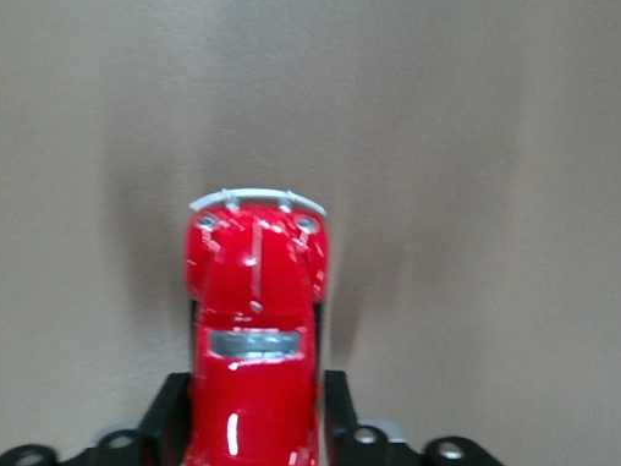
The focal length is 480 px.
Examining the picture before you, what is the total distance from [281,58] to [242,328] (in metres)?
0.087

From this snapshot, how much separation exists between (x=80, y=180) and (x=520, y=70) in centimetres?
15.3

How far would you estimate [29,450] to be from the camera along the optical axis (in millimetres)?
108

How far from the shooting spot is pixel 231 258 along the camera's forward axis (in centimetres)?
13.0

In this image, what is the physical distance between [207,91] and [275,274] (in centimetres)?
6.7

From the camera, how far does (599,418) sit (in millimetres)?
186

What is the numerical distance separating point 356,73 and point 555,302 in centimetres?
10.9

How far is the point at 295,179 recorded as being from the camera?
16.1cm

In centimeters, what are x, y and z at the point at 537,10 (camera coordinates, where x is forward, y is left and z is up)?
(15.9, -7.6, 7.5)

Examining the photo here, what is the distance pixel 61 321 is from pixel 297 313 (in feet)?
0.287

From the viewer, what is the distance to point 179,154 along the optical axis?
0.156 m

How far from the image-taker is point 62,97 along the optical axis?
14.9cm

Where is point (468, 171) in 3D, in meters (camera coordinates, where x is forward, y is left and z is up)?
(0.166, -0.055, 0.021)

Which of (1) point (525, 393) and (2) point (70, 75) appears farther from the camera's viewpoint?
(1) point (525, 393)

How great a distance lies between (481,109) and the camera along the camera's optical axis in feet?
0.534

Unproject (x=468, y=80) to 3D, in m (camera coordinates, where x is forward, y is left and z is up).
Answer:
(0.161, -0.053, 0.052)

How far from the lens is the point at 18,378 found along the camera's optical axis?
0.163 m

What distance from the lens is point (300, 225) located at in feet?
0.452

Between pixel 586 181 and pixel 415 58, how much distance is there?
0.075 meters

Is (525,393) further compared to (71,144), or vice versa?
(525,393)
